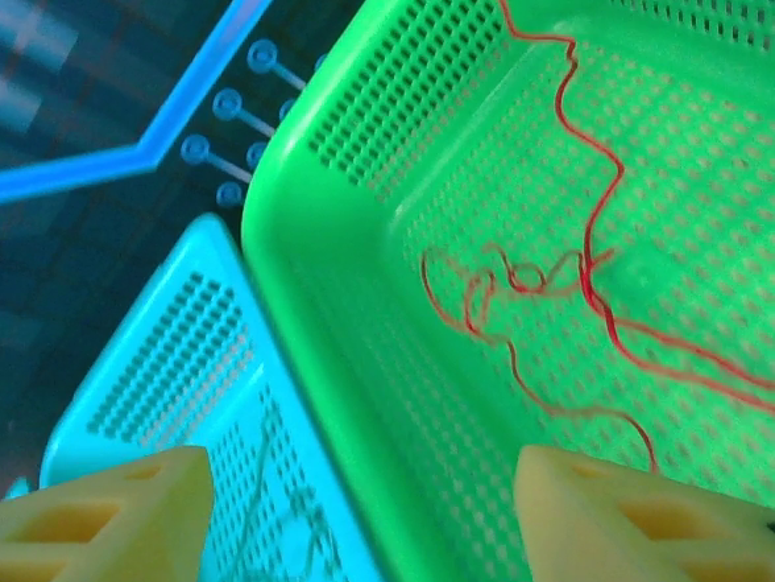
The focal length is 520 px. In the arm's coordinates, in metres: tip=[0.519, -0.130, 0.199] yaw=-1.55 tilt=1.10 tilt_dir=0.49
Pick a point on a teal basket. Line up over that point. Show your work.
Teal basket: pixel (190, 372)
Where the gripper would land: (651, 505)
Error right in the picture ≈ -0.291 m
Error up in the picture ≈ 0.104 m
Picture right, in the arm's axes = (cos(yaw), sin(yaw)) = (cos(-1.55), sin(-1.55)) = (0.021, -1.000)
Picture up, in the arm's axes = (-sin(yaw), cos(yaw)) = (1.000, 0.021)
Move = error right × picture right + error up × picture up = -0.291 × (0.021, -1.000) + 0.104 × (1.000, 0.021) = (0.098, 0.293) m
Target = tip + move = (0.519, -0.130) + (0.098, 0.293) = (0.617, 0.163) m
Length of the move = √(0.098² + 0.293²) = 0.309 m
Lined up before the move (within 0.02 m)? 0.309 ≥ 0.02, so no
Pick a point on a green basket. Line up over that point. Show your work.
Green basket: pixel (425, 141)
Where the gripper would land: (651, 505)
Error right in the picture ≈ -0.075 m
Error up in the picture ≈ 0.221 m
Picture right, in the arm's axes = (cos(yaw), sin(yaw)) = (cos(-1.55), sin(-1.55)) = (0.021, -1.000)
Picture up, in the arm's axes = (-sin(yaw), cos(yaw)) = (1.000, 0.021)
Move = error right × picture right + error up × picture up = -0.075 × (0.021, -1.000) + 0.221 × (1.000, 0.021) = (0.219, 0.080) m
Target = tip + move = (0.519, -0.130) + (0.219, 0.080) = (0.738, -0.050) m
Length of the move = √(0.219² + 0.080²) = 0.233 m
Lined up before the move (within 0.02 m)? 0.233 ≥ 0.02, so no
